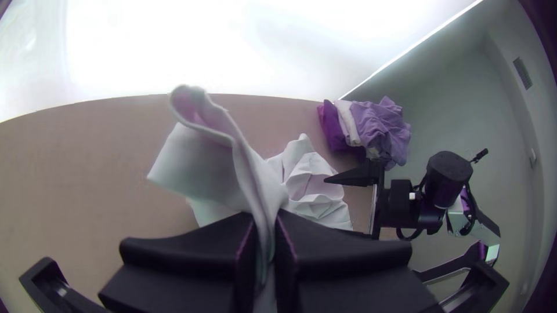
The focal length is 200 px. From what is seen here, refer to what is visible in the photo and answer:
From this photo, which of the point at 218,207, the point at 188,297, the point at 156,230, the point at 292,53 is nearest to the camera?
the point at 188,297

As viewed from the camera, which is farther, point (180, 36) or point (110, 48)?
point (180, 36)

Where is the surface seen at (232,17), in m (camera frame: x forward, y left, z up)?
(0.433, 0.086, 0.383)

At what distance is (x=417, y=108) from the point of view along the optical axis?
1.38 metres

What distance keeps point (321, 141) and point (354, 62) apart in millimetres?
536

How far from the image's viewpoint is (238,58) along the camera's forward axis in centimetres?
57.2

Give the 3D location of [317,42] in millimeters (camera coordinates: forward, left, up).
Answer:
(622, -195, 431)

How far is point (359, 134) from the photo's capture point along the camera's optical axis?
499 millimetres

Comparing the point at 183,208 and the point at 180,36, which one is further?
the point at 180,36

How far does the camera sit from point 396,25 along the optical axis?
1.872 ft

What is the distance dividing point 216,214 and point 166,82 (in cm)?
54.3

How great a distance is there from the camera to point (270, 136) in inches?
17.32

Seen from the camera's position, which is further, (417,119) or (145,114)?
(417,119)

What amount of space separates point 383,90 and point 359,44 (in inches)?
23.45

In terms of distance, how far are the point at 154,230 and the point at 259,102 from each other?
0.35m

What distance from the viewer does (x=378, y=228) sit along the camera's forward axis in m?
0.24

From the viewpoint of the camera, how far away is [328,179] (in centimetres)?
31.7

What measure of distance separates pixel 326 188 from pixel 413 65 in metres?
1.36

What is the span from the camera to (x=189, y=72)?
0.53 meters

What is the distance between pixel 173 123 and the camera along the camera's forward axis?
1.037 feet

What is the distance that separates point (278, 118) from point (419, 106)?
1.67 m

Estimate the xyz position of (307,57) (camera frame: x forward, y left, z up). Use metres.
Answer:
(0.680, -0.166, 0.395)

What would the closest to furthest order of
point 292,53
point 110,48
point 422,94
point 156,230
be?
point 156,230, point 110,48, point 292,53, point 422,94
